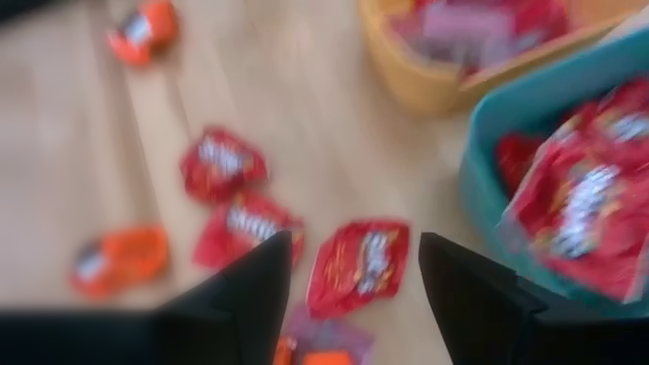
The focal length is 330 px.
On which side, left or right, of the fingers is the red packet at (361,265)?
right
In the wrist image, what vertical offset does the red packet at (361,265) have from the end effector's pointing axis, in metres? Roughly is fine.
down: 0.08 meters
